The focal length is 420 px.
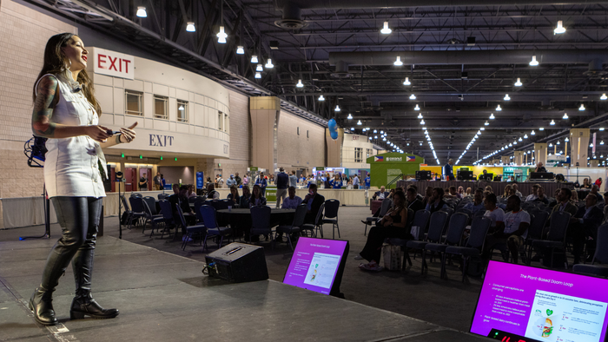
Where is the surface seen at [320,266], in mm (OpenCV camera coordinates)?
(149, 880, 3928)

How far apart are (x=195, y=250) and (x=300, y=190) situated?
12052 mm

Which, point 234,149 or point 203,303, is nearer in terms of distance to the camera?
point 203,303

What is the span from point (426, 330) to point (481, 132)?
135ft

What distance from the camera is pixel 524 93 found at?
21969 mm

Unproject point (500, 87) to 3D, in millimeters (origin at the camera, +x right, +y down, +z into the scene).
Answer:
(12079, -5146, 26078)

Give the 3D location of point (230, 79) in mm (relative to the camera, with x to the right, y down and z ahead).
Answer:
(-3694, -4612, 21375)

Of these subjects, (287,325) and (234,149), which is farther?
(234,149)

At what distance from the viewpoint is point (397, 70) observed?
22.9 m

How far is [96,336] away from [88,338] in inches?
1.6

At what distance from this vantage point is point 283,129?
95.1 ft

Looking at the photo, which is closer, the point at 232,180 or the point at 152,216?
the point at 152,216

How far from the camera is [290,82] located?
24391mm

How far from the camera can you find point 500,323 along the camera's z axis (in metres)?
2.69

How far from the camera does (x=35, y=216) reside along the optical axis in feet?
38.3

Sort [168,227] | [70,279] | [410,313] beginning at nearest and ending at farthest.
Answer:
[70,279], [410,313], [168,227]

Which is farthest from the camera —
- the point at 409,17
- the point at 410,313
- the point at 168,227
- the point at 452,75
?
the point at 452,75

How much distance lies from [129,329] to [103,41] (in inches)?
618

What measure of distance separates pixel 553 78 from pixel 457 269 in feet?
70.6

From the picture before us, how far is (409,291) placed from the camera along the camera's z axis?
5.29 meters

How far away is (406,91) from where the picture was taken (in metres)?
25.1

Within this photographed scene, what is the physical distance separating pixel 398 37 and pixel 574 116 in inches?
785

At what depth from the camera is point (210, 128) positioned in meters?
20.5
